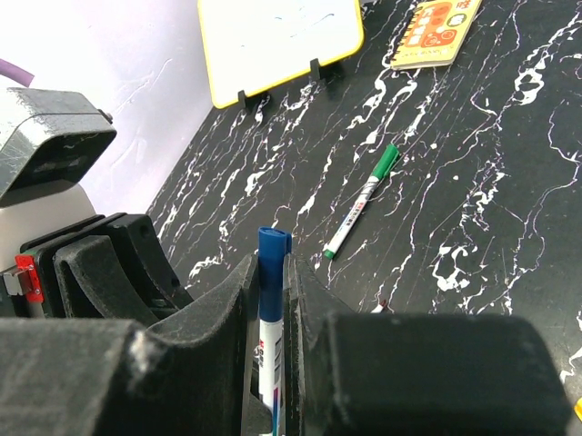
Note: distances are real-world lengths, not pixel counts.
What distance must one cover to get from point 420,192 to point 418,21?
0.824 feet

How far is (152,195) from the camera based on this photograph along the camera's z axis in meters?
0.717

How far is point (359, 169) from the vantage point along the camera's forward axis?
1.345ft

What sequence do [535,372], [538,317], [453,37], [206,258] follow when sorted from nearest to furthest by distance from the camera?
[535,372]
[538,317]
[453,37]
[206,258]

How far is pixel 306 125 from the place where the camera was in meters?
0.510

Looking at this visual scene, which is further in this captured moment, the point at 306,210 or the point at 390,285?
the point at 306,210

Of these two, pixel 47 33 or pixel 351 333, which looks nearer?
pixel 351 333

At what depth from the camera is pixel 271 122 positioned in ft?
1.870

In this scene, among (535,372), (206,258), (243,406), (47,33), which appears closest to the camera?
(535,372)

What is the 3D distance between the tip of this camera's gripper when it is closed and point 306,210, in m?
0.284

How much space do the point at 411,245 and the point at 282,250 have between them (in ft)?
0.722

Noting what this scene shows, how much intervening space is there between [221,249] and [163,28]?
45.4 centimetres

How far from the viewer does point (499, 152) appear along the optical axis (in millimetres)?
319

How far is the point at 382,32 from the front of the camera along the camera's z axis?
0.507m

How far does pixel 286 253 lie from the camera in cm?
14.0

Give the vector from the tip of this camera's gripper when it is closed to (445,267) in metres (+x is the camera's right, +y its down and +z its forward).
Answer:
(0.137, 0.022, 0.151)

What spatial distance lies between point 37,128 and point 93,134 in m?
0.022

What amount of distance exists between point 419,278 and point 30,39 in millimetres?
655

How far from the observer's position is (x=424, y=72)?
0.420 m

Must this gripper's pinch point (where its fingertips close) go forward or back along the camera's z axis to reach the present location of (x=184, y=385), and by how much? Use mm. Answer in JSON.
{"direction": "back", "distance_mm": 106}

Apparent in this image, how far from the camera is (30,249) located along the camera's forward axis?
0.463 ft

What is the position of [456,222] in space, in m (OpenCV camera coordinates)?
(0.145, 0.001, 0.313)

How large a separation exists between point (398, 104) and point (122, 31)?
50.7 centimetres

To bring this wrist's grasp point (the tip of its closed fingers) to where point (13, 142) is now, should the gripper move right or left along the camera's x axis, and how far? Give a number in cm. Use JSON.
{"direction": "left", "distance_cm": 8.7}

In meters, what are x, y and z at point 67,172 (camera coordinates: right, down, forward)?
(-0.098, -0.022, 0.155)

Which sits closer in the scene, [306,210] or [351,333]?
[351,333]

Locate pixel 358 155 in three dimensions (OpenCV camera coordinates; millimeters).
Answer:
(79, -77, 421)
